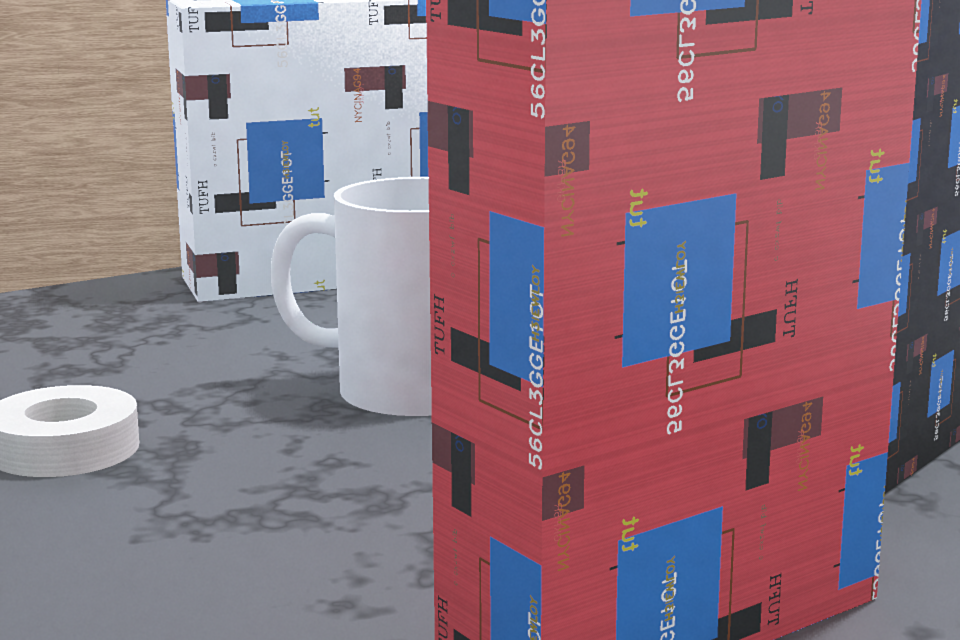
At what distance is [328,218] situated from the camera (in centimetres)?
78.3

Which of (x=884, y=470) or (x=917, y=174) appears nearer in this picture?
(x=884, y=470)

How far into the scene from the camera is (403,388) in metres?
0.759

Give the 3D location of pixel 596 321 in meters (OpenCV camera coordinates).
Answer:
(0.034, 0.000, 0.463)

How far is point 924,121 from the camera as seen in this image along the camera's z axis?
2.069 ft

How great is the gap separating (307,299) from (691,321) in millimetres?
500

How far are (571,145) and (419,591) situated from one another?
21.1cm

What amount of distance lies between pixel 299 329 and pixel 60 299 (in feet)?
0.745

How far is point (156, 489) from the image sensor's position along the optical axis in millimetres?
677

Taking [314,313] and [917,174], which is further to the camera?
[314,313]

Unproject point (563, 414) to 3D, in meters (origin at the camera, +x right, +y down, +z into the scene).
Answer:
(0.024, 0.028, 0.464)

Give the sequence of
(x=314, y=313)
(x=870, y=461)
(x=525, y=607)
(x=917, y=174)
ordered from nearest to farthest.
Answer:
(x=525, y=607) < (x=870, y=461) < (x=917, y=174) < (x=314, y=313)

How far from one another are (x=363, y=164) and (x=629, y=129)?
521 millimetres

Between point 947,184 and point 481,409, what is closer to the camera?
point 481,409

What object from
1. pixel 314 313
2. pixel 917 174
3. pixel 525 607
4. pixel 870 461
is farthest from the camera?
pixel 314 313

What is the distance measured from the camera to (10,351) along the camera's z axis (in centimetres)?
86.2

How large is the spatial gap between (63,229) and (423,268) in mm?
3013

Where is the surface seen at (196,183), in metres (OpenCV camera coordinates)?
(-0.166, -0.080, 0.931)

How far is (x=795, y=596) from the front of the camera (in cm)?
54.8

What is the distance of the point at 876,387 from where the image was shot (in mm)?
547

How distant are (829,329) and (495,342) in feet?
0.403

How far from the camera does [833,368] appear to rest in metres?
0.531

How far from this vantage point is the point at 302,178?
95.1 cm
